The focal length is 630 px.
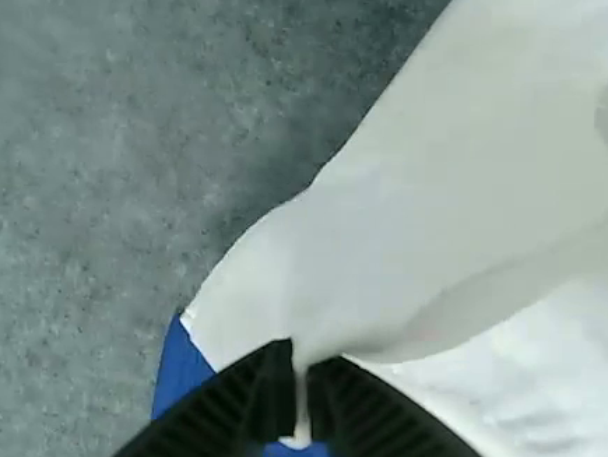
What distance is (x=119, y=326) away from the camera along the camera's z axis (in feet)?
0.87

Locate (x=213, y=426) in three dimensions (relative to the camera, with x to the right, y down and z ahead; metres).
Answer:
(-0.015, 0.033, 0.103)

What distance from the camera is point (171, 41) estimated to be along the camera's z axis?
246mm

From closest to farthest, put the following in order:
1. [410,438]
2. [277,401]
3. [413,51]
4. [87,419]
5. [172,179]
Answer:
[410,438] → [277,401] → [413,51] → [172,179] → [87,419]

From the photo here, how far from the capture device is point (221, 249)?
0.809ft

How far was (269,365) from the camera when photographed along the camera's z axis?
0.12 metres

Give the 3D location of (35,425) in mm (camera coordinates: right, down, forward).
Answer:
(-120, 88, 286)

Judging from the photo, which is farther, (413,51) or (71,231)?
(71,231)

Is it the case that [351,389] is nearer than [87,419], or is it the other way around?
[351,389]

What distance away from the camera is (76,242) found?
268mm

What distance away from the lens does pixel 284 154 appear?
23.4 cm

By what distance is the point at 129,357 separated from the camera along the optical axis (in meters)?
0.27

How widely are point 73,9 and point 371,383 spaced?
8.32 inches

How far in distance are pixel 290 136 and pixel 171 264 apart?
0.07 m

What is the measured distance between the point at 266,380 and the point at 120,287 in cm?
16.2

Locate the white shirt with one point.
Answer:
(517, 196)

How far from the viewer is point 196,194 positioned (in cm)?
24.8

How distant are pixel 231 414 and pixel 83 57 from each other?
19.7 cm
